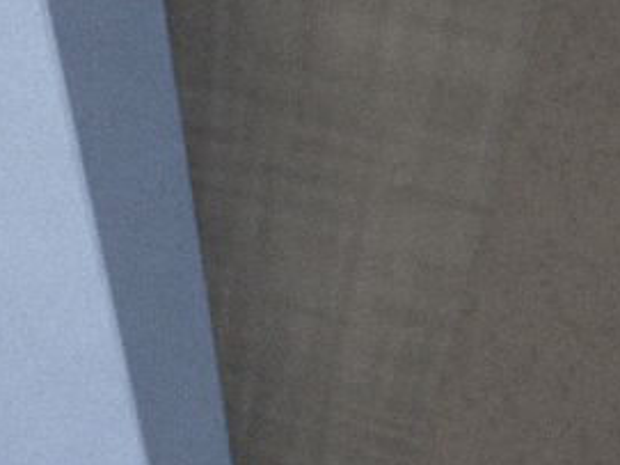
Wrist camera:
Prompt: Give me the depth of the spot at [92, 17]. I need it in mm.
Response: 137 mm

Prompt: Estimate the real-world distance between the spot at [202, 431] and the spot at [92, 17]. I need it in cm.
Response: 9.0 cm

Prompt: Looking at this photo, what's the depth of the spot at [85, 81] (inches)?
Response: 5.4 in

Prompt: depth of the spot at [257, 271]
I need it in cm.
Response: 18.1 cm

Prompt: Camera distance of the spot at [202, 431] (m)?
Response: 0.189 m

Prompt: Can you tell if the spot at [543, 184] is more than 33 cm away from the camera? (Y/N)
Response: N

